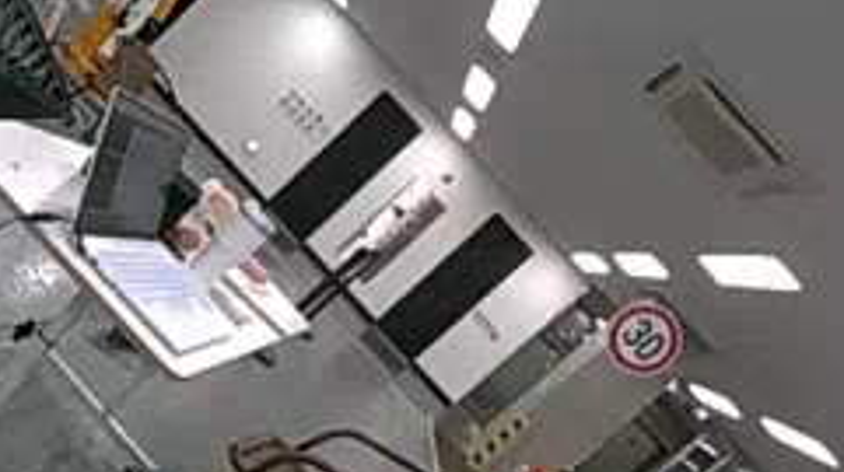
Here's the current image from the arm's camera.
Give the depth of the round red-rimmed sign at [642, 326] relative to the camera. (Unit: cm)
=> Roughly 472.7 cm.
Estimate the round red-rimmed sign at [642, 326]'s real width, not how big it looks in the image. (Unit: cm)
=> Best guess: 43.6 cm.
